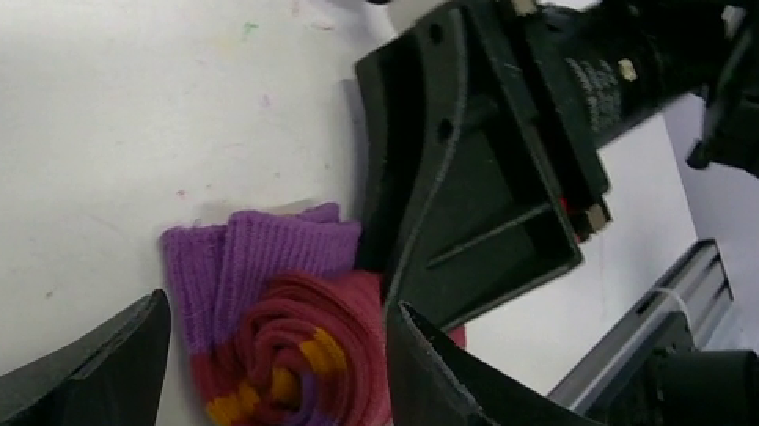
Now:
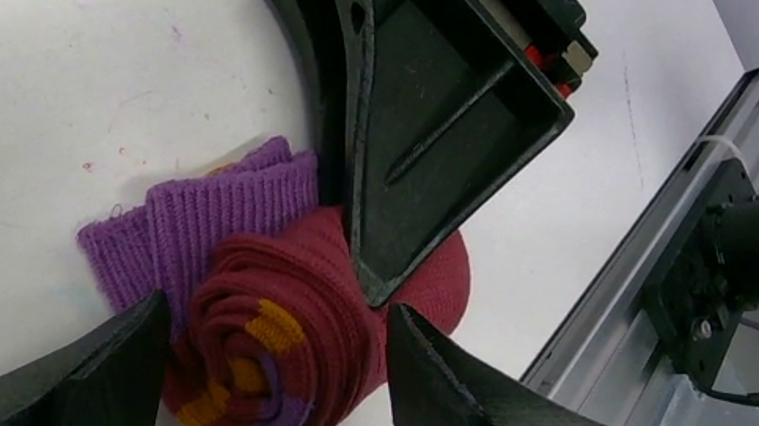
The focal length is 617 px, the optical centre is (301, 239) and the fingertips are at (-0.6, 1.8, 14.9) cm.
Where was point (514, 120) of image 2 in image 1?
[533, 250]
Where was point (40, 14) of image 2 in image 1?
[167, 62]
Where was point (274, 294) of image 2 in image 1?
[326, 326]
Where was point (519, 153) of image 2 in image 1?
[532, 277]
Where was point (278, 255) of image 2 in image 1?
[331, 298]
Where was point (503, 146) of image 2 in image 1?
[520, 269]
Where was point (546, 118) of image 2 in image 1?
[559, 256]
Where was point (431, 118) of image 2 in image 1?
[473, 228]
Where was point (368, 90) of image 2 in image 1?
[435, 189]
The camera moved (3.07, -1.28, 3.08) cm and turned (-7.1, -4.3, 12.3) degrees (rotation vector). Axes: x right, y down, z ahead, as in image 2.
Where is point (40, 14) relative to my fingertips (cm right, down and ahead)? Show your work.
Match in image 1: (167, 62)
Lens distortion: small
With the camera's turn undone = (167, 62) rotated by (7.1, 4.3, -12.3) degrees = (166, 9)
Disparity in x = 166 − 40 = 126 px
Pixels from centre = 166 − 301 = -135 px
Depth = (focal length × move right − pixels from centre × move ahead) / disparity = (617 × 3.07 − (-135) × 3.08) / 126 = (1894.19 − (-415.8)) / 126 = 2309.99 / 126 = 18.3 cm
Right of the camera = (x − centre x) × depth / focal length = (40 − 301) × 18.3 / 617 = -7.7 cm
Down from the camera = (y − centre y) × depth / focal length = (14 − 239) × 18.3 / 617 = -6.7 cm
Offset = (right, down, depth) − fingertips = (-7.7, -6.7, 18.3) − (-0.6, 1.8, 14.9) = (-7.1, -8.5, 3.4) cm
Between the fingers? no
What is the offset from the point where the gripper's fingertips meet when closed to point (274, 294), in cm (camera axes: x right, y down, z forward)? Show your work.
Match in image 1: (326, 326)
Lens distortion: small
With the camera's turn undone = (326, 326) rotated by (7.1, 4.3, -12.3) degrees = (382, 238)
Disparity in x = 382 − 274 = 108 px
Pixels from centre = 382 − 301 = 81 px
Depth = (focal length × move right − pixels from centre × move ahead) / disparity = (617 × 3.07 − 81 × 3.08) / 108 = (1894.19 − 249.48) / 108 = 1644.71 / 108 = 15.2 cm
Right of the camera = (x − centre x) × depth / focal length = (274 − 301) × 15.2 / 617 = -0.7 cm
Down from the camera = (y − centre y) × depth / focal length = (294 − 239) × 15.2 / 617 = 1.4 cm
Offset = (right, down, depth) − fingertips = (-0.7, 1.4, 15.2) − (-0.6, 1.8, 14.9) = (-0.1, -0.4, 0.3) cm
Between the fingers? yes
